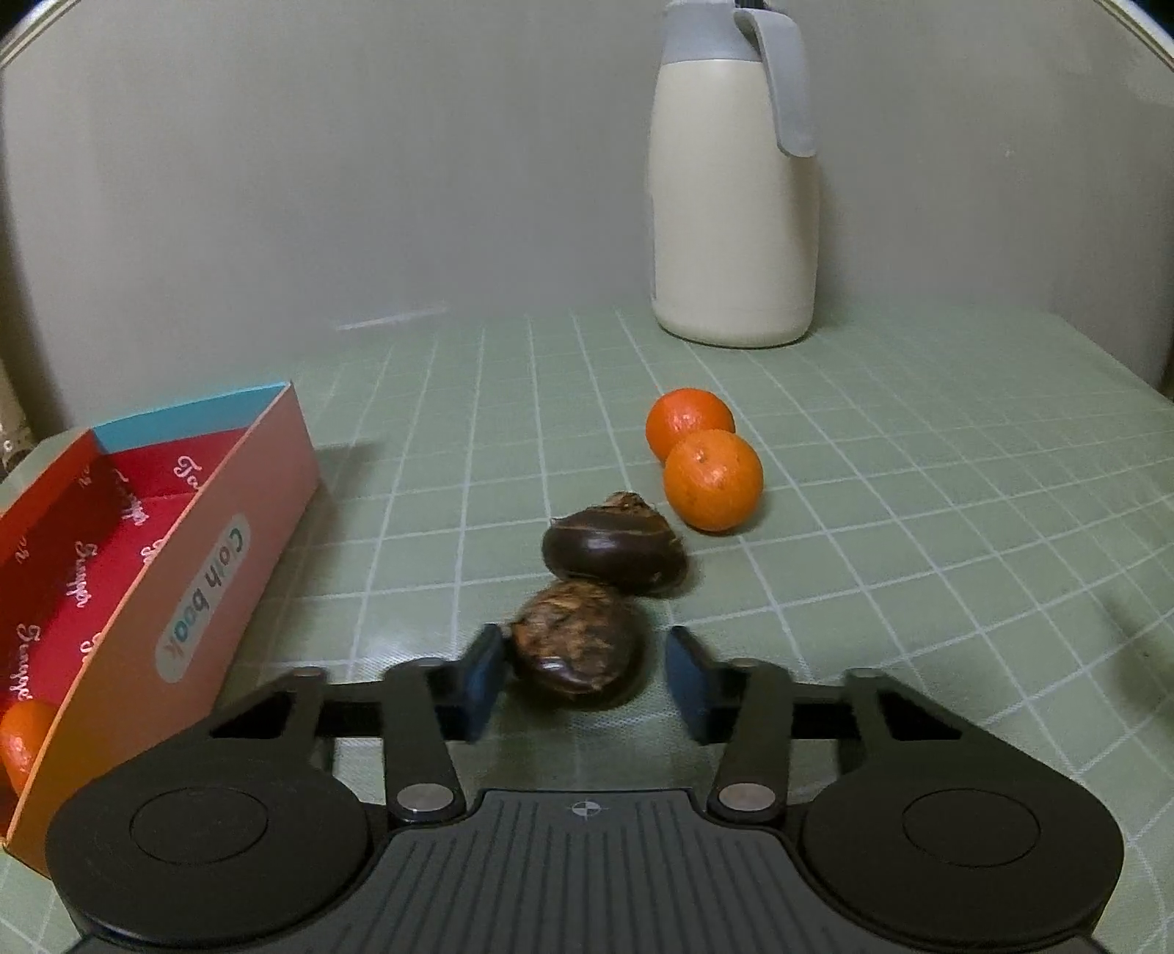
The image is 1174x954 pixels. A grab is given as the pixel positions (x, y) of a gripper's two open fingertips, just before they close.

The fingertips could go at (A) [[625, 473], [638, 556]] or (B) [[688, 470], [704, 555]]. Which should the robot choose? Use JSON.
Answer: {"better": "B", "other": "misses"}

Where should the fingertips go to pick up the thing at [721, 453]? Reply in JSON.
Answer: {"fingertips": [[634, 499], [788, 515]]}

